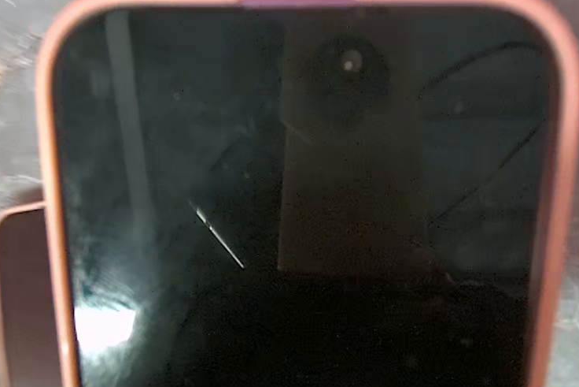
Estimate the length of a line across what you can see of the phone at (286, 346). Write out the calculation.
Physical span ≈ 7.9 cm
Opposite edges: (61, 350), (549, 343)
Span in the image = √((549 - 61)² + (350 - 343)²) = 488 px
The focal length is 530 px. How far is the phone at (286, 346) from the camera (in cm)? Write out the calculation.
Depth = focal length × physical span / span in the image = 530 × 7.9 / 488 = 8.6 cm
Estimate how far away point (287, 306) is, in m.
0.087
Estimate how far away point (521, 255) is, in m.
0.078
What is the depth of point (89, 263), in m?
0.088
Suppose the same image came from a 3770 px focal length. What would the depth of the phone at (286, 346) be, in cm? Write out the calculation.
Depth = focal length × physical span / span in the image = 3770 × 7.9 / 488 = 61.0 cm
